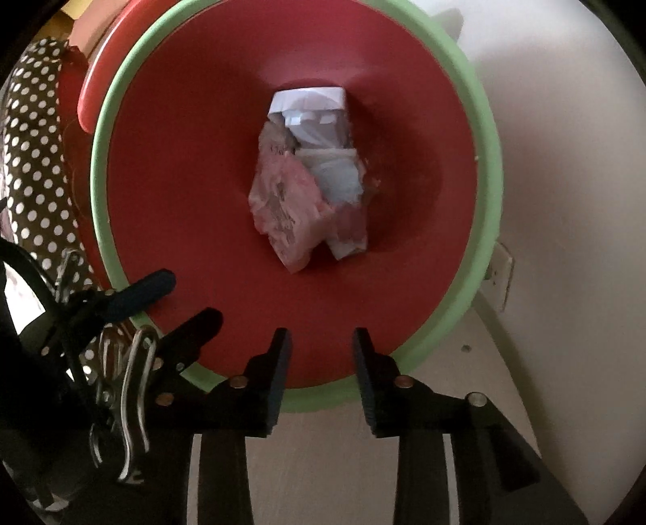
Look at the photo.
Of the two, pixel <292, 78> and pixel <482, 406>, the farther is pixel <292, 78>.
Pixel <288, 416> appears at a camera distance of 0.234 meters.
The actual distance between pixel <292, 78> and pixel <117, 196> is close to 0.183 meters.
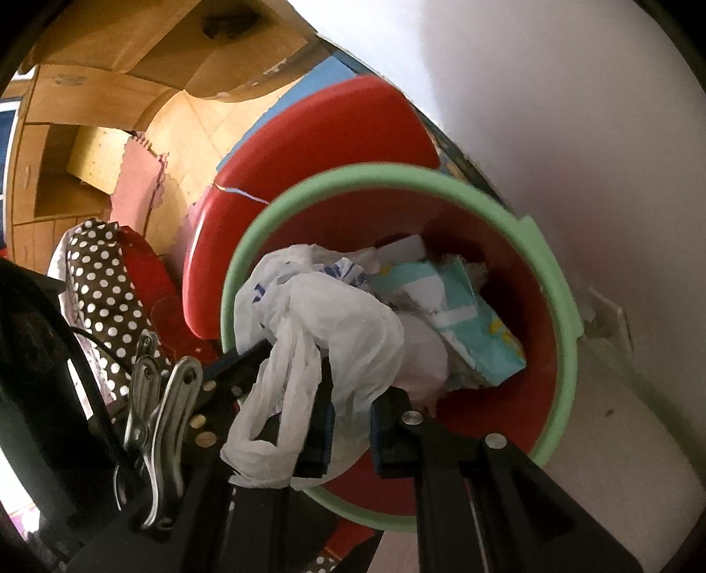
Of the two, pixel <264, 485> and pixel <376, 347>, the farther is pixel <376, 347>.
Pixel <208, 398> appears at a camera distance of 0.104 meters.
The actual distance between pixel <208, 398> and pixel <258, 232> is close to 0.108 meters.
